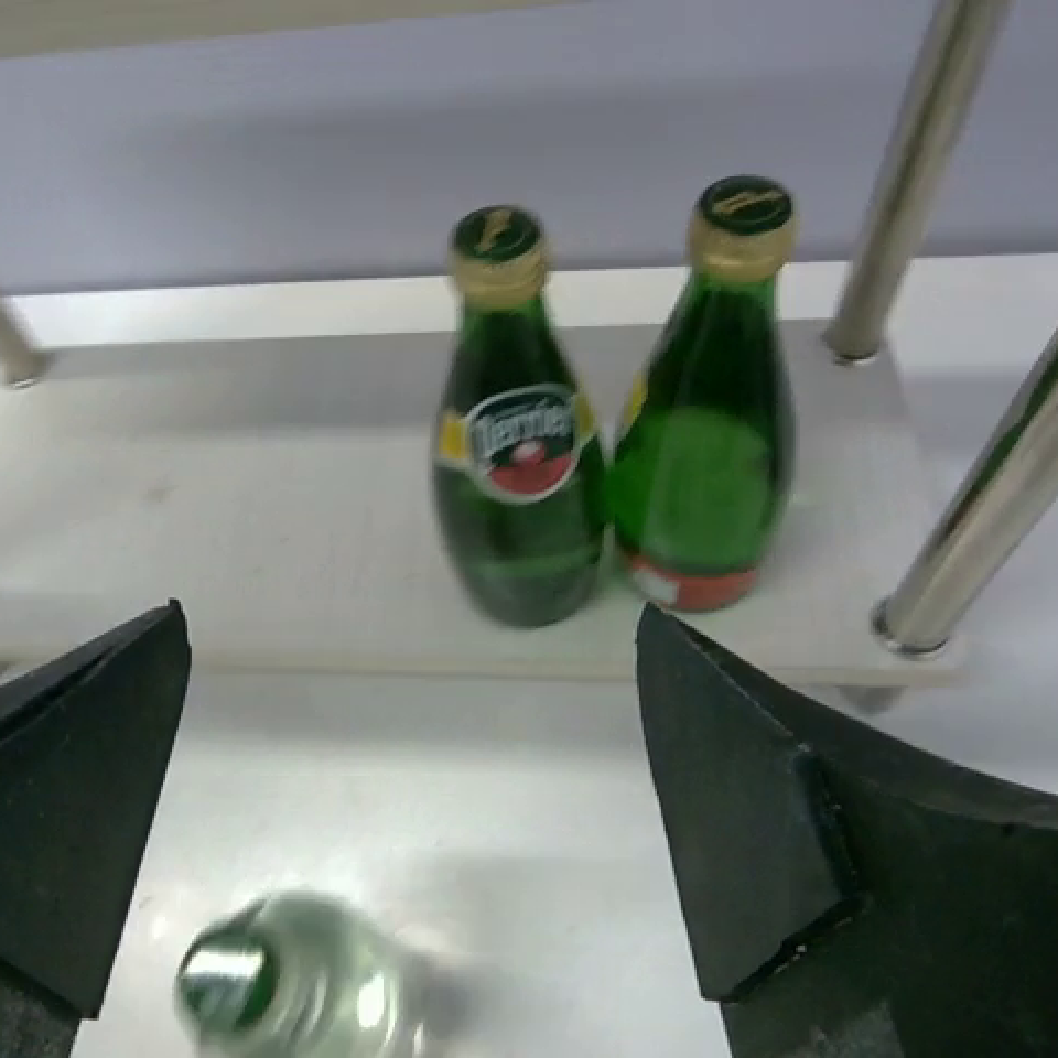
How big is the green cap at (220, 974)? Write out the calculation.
True size: about 2.5 cm
Opposite edges: (191, 945), (261, 1015)
Size in the image = sqrt((261 - 191)^2 + (1015 - 945)^2) = 99 px
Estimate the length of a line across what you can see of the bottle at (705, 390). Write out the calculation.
True size: about 5.2 cm
Opposite edges: (641, 375), (791, 410)
Size in the image = sqrt((791 - 641)^2 + (410 - 375)^2) = 154 px
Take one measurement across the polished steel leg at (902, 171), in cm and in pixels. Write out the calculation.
True size: about 2.2 cm
Opposite edges: (882, 164), (936, 184)
Size in the image = sqrt((936 - 882)^2 + (184 - 164)^2) = 58 px
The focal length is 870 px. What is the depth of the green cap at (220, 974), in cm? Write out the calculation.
Depth = focal length * true size / size in the image = 870 * 2.5 / 99 = 22.0 cm
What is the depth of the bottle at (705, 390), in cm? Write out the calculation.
Depth = focal length * true size / size in the image = 870 * 5.2 / 154 = 29.4 cm
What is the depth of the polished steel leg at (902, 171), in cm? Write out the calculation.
Depth = focal length * true size / size in the image = 870 * 2.2 / 58 = 33.0 cm
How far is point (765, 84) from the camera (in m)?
0.471
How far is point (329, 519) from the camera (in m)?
0.424
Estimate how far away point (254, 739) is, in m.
0.435
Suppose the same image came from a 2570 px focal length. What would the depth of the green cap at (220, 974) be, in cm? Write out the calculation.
Depth = focal length * true size / size in the image = 2570 * 2.5 / 99 = 64.9 cm
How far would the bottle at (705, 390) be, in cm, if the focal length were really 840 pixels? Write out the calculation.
Depth = focal length * true size / size in the image = 840 * 5.2 / 154 = 28.4 cm
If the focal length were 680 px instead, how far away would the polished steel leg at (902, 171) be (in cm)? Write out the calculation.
Depth = focal length * true size / size in the image = 680 * 2.2 / 58 = 25.8 cm
